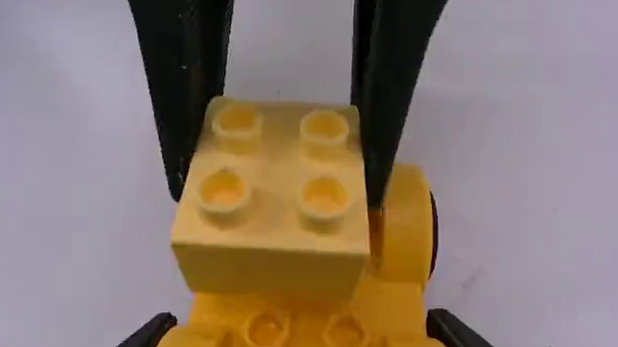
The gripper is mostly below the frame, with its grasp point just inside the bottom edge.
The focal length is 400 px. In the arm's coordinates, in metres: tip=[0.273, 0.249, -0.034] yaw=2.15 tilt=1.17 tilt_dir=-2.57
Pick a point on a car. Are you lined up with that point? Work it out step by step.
Car: at (306, 322)
Spot straight below the gripper: (304, 334)
Error right in the image ≈ 0.000 m
Error up in the image ≈ -0.001 m
Image right, in the arm's axes = (cos(yaw), sin(yaw)) = (cos(2.15), sin(2.15)) = (-0.547, 0.837)
Image up, in the arm's axes = (-sin(yaw), cos(yaw)) = (-0.837, -0.547)
Move = error right × image right + error up × image up = 0.000 × (-0.547, 0.837) + (-0.001) × (-0.837, -0.547) = (0.001, 0.001) m
Target = tip + move = (0.273, 0.249) + (0.001, 0.001) = (0.274, 0.250) m
Distance to move = √(0.001² + 0.001²) = 0.001 m
Lined up (within 0.02 m)? 0.001 < 0.02, so yes
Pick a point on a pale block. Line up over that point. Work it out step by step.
Pale block: at (276, 168)
Spot straight below the gripper: (304, 334)
Error right in the image ≈ -0.006 m
Error up in the image ≈ 0.016 m
Image right, in the arm's axes = (cos(yaw), sin(yaw)) = (cos(2.15), sin(2.15)) = (-0.547, 0.837)
Image up, in the arm's axes = (-sin(yaw), cos(yaw)) = (-0.837, -0.547)
Move = error right × image right + error up × image up = -0.006 × (-0.547, 0.837) + 0.016 × (-0.837, -0.547) = (-0.010, -0.014) m
Target = tip + move = (0.273, 0.249) + (-0.010, -0.014) = (0.263, 0.235) m
Distance to move = √((-0.010)² + (-0.014)²) = 0.017 m
Already lined up (within 0.02 m)? 0.017 < 0.02, so yes
